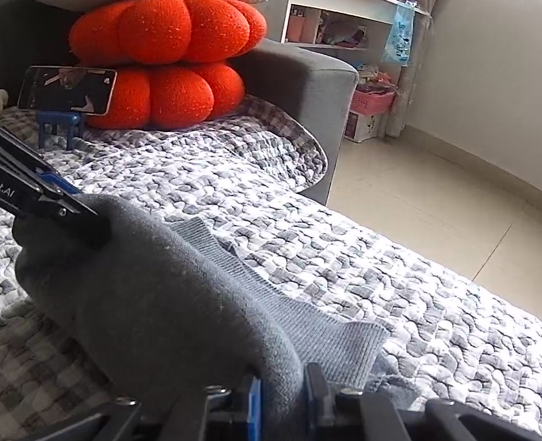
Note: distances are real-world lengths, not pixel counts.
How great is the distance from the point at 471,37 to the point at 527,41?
29.5cm

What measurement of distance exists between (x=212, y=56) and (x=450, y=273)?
1.738 ft

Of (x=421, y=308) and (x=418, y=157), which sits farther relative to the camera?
(x=418, y=157)

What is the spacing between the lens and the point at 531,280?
1244 millimetres

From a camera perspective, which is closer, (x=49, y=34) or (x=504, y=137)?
(x=49, y=34)

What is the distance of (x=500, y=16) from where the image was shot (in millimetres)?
1676

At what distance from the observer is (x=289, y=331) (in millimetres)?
303

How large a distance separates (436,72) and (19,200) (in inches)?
87.28

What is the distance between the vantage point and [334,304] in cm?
36.5

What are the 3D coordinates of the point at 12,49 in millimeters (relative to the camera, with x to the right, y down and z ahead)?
(-566, -396, 738)

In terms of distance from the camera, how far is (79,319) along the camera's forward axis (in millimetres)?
232

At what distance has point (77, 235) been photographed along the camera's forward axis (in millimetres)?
234

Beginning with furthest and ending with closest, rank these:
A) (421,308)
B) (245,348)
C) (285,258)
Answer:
(285,258)
(421,308)
(245,348)

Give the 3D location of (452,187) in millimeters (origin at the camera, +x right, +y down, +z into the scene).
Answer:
(832, -169, 1797)

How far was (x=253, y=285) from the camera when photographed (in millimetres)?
357

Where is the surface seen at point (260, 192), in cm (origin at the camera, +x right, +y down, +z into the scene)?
(-1.4, -3.6, 53.7)

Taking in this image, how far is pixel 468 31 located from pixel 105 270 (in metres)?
2.185

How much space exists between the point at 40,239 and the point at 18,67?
2.414 ft

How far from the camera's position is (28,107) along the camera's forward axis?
58.3 cm

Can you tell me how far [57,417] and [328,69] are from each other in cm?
74.1

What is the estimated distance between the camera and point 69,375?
258 mm

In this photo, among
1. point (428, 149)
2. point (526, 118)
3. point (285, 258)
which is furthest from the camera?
point (428, 149)

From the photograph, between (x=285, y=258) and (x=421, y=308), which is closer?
(x=421, y=308)
